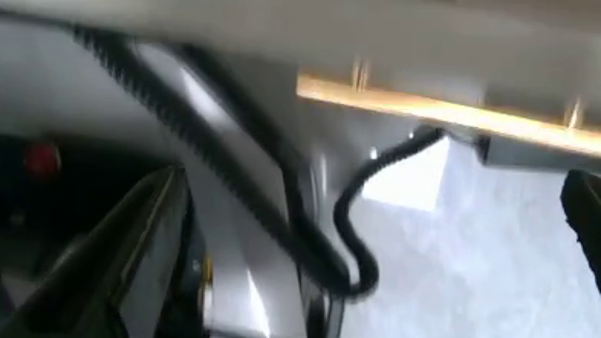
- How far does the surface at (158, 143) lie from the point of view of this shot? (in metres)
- In this image, the depth of the surface at (158, 143) is roughly 0.493 m.
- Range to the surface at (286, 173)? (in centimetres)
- Along the camera's viewing axis, the surface at (286, 173) is 47.2 cm out.
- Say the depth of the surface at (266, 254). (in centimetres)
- Measured from the camera, the surface at (266, 254) is 49.1 cm away.
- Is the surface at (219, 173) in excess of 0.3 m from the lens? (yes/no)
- Yes.
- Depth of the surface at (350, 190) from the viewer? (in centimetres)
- The surface at (350, 190) is at a depth of 70.8 cm.
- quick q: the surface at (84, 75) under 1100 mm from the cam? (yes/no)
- Yes.
